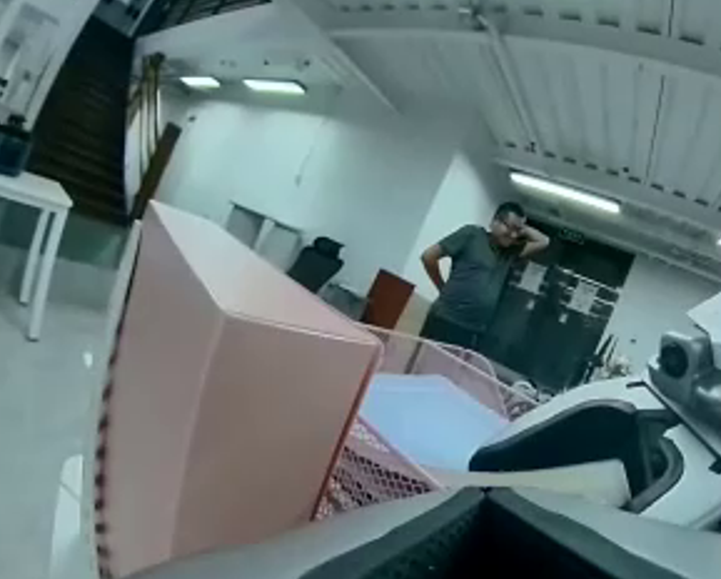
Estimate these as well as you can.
Depth of the surface at (624,308) minus depth of the surface at (699,360) (centimeters)? -> Roughly 381 cm farther from the camera.
In terms of distance to the camera, which is greater: the surface at (268,58) or the surface at (712,150)? -> I'd go with the surface at (268,58).
Guess how far the surface at (318,111) is from the lens. (Unit: centimeters) -> The depth is 462 cm.
Give the depth of the surface at (460,220) relative to the camera. (Unit: centimeters) -> Its depth is about 395 cm.
Judge whether the surface at (313,88) lies more than 1000 cm away from the camera. -> Nope
Report the point-to-point distance between the surface at (699,360) and the surface at (712,150). (Unit: centimeters) -> It comes to 322 cm.
Now find how far the surface at (624,308) is from the surface at (318,111). (Unit: centimeters) -> I'd say 463 cm.
